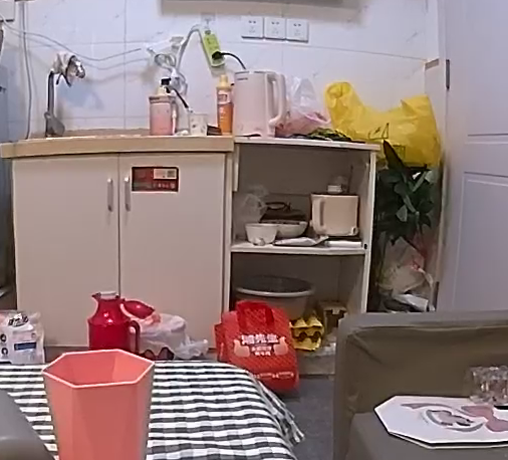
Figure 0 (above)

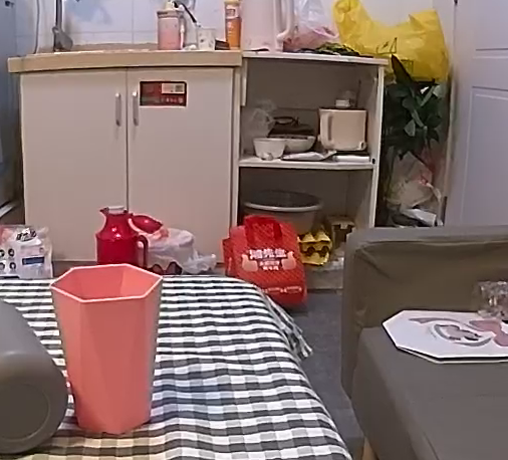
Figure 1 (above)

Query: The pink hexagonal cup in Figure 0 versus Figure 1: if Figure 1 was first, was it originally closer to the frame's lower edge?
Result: no
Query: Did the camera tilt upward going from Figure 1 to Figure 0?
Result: yes
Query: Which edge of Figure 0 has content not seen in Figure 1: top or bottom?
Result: top
